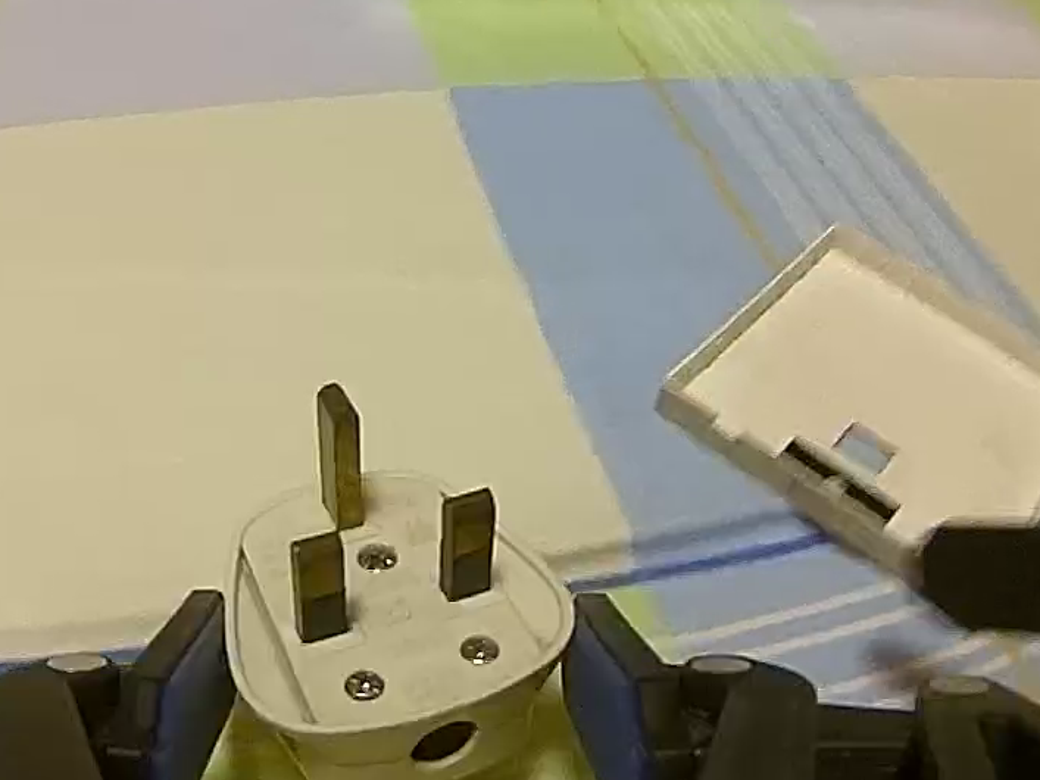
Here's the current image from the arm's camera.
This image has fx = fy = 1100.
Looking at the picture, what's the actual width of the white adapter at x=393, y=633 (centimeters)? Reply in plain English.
Maybe 5 centimetres.

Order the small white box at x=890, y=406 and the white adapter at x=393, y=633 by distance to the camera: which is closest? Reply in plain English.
That would be the white adapter.

